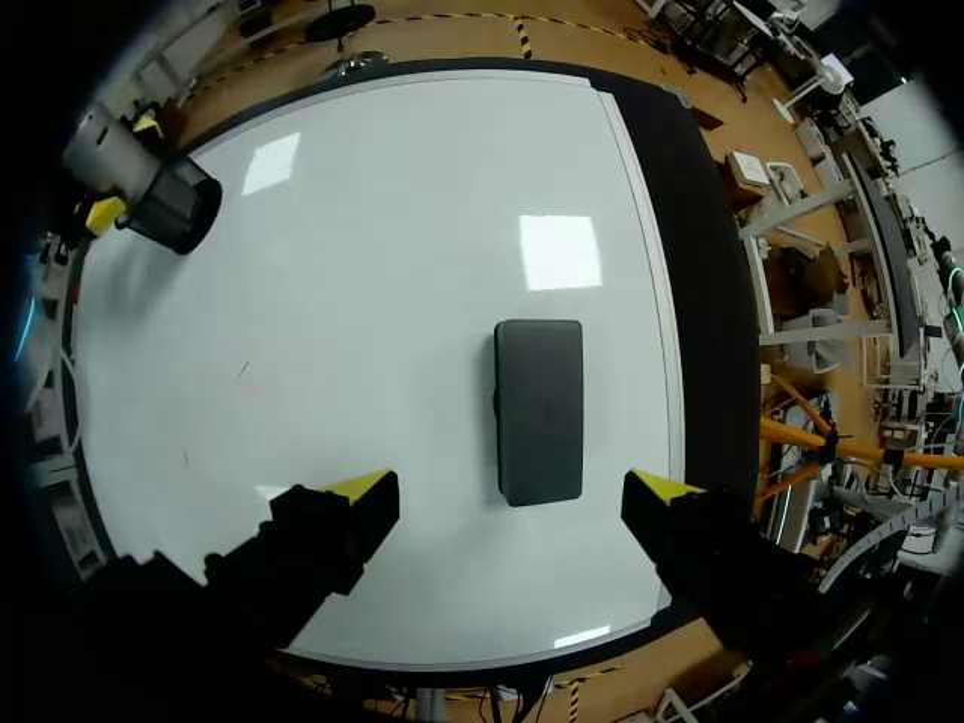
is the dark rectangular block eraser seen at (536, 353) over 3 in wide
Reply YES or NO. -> NO.
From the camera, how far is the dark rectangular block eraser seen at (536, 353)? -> Roughly 17.7 cm from the viewpoint.
